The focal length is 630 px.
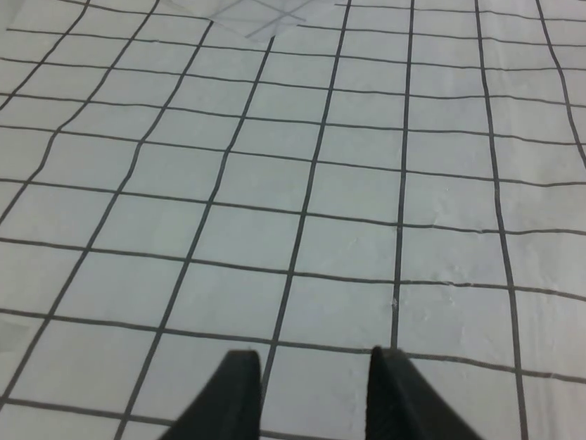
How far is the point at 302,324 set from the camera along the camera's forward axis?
0.262 m

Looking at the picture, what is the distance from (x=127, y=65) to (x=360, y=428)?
0.937ft

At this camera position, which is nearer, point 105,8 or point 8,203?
point 8,203

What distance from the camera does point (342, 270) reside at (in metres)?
0.285

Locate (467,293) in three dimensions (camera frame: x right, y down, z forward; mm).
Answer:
(76, 32, 277)

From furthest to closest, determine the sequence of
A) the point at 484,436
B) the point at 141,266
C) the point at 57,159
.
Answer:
1. the point at 57,159
2. the point at 141,266
3. the point at 484,436

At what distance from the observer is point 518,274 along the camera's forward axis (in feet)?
0.938

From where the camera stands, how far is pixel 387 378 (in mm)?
101

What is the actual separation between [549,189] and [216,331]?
187 mm

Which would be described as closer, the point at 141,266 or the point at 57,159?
the point at 141,266

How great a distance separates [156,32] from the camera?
445 mm

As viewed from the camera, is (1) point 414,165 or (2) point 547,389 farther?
(1) point 414,165

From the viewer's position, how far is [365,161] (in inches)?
13.52

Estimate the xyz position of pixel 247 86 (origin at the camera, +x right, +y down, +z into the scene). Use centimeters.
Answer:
(-2.8, -8.3, 39.6)

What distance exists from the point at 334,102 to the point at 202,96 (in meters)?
0.080

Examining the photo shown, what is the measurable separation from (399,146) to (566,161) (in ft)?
0.292

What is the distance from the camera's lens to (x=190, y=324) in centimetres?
26.1

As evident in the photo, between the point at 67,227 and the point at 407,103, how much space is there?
0.682 ft

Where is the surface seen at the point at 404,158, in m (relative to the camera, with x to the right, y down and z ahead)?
(0.061, -0.033, 0.345)

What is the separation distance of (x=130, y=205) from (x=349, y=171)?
11.4 centimetres

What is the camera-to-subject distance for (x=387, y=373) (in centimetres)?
10.3

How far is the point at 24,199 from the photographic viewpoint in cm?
31.6

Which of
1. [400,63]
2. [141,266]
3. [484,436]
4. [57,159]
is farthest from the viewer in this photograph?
[400,63]
